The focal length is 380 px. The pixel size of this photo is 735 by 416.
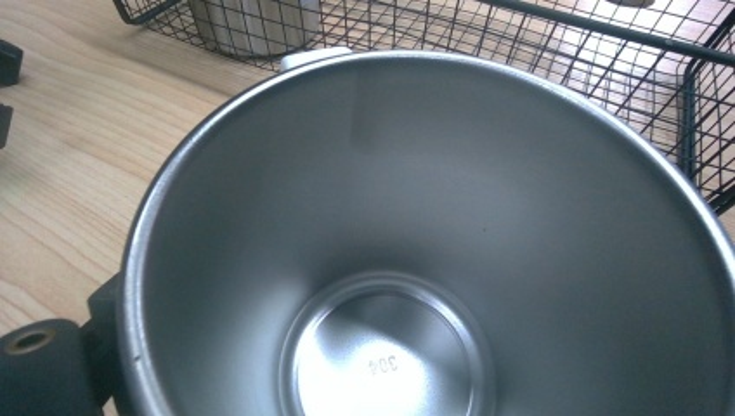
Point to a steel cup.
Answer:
(416,252)

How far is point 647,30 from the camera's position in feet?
0.966

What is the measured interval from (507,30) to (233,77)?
0.669 feet

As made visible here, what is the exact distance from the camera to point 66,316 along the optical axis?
14.6 centimetres

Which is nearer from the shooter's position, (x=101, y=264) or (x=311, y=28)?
(x=101, y=264)

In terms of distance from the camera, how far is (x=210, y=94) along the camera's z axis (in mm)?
232

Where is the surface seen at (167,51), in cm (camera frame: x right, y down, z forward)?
(-13.8, -10.8, 26.0)

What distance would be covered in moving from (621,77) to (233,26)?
0.256m

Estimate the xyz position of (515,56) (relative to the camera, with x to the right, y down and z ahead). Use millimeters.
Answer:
(105, -106, 264)

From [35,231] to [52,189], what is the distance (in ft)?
0.083

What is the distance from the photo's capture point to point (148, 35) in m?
0.271

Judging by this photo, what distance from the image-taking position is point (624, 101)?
228 millimetres

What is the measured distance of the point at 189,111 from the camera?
0.728 feet

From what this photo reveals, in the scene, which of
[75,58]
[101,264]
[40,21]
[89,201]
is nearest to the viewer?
[101,264]

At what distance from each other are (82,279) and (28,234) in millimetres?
41

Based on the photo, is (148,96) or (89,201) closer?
(89,201)

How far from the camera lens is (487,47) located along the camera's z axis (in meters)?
0.269

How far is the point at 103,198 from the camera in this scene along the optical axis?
0.599 feet
